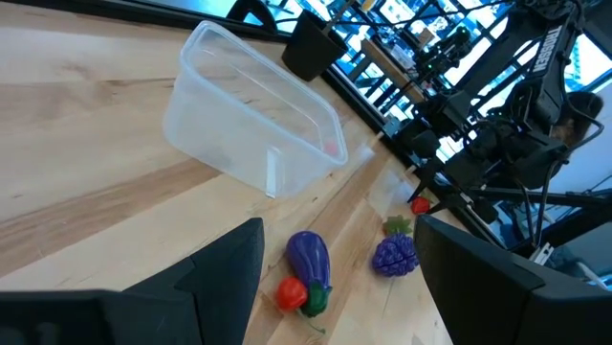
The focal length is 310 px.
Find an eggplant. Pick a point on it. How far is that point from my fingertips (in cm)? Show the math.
Where the fingertips would meet: pixel (337, 229), depth ≈ 11.0 cm
Eggplant: pixel (307, 249), depth ≈ 27.9 cm
Ahead = object depth - fingertip depth = 27.9 - 11.0 = 16.9 cm
Right of the fingertips ≈ -1.2 cm
Down from the fingertips ≈ 4.7 cm
Distance = √(ahead² + right² + down²) = √(16.9² + (-1.2)² + 4.7²) = 17.6 cm
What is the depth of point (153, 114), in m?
0.295
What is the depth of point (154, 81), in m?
0.324
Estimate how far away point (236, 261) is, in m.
0.078
